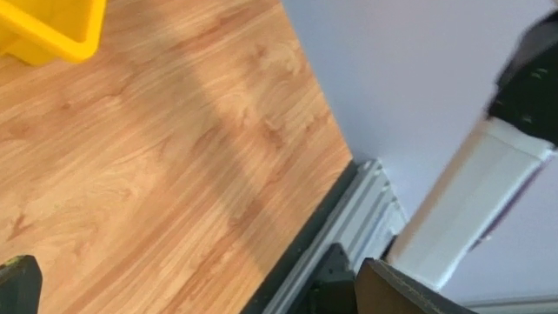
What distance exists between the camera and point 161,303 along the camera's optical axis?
483 mm

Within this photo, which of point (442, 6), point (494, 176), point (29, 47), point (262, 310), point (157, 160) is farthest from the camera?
point (442, 6)

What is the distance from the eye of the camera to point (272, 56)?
73.3 cm

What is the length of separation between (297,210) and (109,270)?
0.299m

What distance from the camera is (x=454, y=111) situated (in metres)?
0.820

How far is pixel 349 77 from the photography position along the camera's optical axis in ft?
2.791

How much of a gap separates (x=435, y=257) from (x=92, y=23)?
35.7 cm

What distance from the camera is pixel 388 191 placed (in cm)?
91.1

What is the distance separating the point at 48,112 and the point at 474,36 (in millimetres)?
552

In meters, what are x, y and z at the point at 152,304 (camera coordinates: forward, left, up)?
(0.475, 0.110, -0.129)

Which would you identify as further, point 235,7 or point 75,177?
point 235,7

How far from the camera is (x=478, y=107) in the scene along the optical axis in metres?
0.807

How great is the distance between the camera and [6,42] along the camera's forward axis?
1.287 feet

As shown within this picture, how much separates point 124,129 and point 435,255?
30.2 cm

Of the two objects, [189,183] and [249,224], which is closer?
[189,183]

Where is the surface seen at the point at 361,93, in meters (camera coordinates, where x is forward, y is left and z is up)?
(0.853, -0.115, 0.091)

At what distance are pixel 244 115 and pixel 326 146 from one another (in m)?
0.176

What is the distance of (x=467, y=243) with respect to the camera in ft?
1.689

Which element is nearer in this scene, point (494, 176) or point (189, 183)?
point (494, 176)

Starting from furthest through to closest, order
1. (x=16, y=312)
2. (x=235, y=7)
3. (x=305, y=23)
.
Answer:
(x=305, y=23) → (x=235, y=7) → (x=16, y=312)

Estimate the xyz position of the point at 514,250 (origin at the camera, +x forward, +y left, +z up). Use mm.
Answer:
(882, -346, -140)

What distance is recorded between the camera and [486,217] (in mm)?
495

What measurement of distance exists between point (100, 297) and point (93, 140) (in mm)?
132
